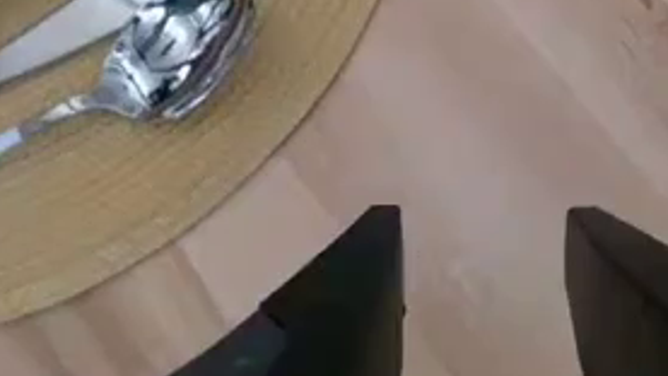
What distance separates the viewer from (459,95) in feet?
0.827

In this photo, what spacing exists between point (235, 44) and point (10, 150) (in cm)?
8.6

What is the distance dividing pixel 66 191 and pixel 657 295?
22.5cm

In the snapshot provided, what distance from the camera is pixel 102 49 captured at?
0.271 metres

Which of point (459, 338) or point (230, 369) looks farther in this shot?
point (459, 338)

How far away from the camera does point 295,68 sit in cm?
26.1

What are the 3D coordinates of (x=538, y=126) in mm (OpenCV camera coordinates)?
(66, -20, 246)

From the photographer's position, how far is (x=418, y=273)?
246 millimetres

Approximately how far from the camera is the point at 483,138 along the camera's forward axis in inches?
9.79

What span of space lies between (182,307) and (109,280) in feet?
0.083

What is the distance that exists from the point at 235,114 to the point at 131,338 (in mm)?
77

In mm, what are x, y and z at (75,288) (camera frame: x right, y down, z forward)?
(-80, 31, 262)

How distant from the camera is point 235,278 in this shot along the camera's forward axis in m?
0.255

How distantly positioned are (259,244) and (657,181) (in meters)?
0.127

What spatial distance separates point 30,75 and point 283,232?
102 mm

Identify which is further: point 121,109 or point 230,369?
point 121,109

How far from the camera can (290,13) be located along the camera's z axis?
26.4cm

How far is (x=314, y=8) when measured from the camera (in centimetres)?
26.3

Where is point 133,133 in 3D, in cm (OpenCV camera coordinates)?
(-6.5, -1.8, 26.6)

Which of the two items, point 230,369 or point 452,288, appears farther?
point 452,288

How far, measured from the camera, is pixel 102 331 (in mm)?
259
